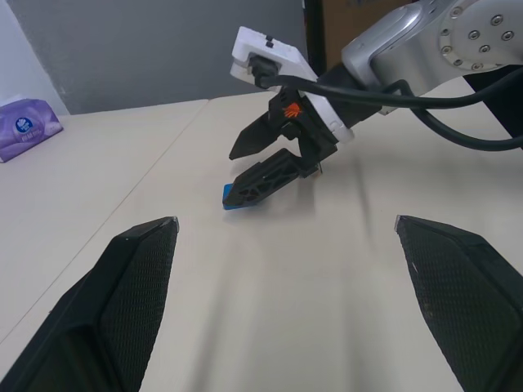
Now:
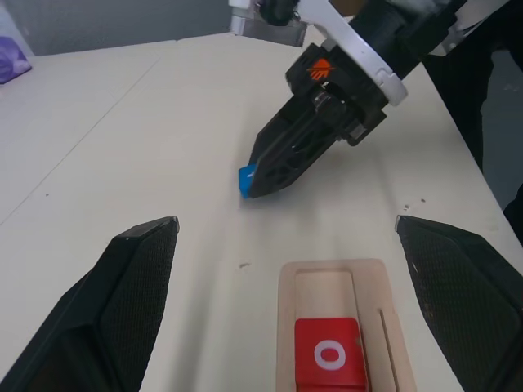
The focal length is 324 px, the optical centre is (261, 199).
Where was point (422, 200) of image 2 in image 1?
out of view
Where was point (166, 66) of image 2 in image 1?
[197, 134]
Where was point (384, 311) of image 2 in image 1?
out of view
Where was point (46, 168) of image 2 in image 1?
[56, 269]
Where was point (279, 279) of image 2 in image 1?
out of view
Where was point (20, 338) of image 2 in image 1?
out of view
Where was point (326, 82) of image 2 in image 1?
moved
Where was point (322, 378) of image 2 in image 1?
out of view
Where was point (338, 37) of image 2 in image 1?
moved
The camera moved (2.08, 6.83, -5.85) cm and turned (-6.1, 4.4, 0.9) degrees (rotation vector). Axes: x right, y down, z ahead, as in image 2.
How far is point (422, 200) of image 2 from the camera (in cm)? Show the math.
Same point in image 1: out of view, so can't triangulate
Depth by eye ≈ 21.8 cm
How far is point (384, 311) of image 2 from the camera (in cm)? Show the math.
Same point in image 1: out of view, so can't triangulate
Depth by eye ≈ 16.4 cm
